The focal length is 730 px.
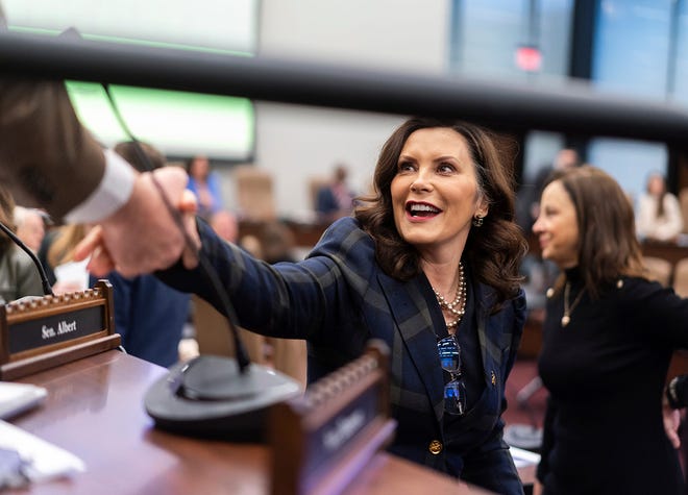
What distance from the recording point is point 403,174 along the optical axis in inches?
63.4

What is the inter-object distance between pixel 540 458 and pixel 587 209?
870 mm

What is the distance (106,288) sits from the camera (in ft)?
3.29

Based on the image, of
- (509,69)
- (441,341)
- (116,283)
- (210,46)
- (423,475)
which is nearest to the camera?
(210,46)

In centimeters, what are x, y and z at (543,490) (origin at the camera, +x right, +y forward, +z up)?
(67, 246, -81)

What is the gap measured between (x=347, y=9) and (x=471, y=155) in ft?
29.9

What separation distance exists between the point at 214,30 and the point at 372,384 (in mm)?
8901

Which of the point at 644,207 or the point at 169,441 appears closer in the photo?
the point at 169,441

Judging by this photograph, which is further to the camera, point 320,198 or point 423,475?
point 320,198

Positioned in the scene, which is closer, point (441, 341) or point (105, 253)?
point (105, 253)

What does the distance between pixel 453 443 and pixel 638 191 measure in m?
10.4

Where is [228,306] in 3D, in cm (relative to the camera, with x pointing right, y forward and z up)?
(-11, 67, -5)

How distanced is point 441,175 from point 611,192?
1.19 metres

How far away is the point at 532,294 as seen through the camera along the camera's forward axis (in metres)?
6.36

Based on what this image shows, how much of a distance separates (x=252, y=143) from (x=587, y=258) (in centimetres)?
755

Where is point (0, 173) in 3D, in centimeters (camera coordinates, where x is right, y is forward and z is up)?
(-30, 63, 6)

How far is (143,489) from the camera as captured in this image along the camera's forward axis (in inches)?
23.0

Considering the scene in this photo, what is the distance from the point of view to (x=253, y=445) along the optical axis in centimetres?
67

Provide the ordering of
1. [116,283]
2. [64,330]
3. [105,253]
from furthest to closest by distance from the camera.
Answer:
1. [116,283]
2. [64,330]
3. [105,253]

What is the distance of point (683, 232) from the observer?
8180 millimetres

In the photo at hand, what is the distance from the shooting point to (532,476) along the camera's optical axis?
1936mm

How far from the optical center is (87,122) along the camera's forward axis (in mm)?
695

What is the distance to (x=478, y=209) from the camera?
1716mm
